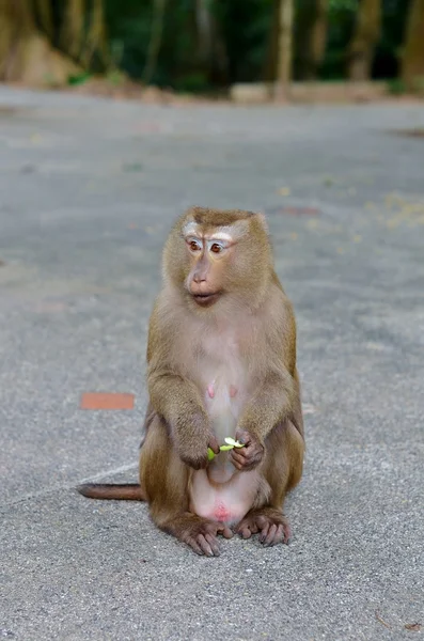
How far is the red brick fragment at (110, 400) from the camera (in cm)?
465.6
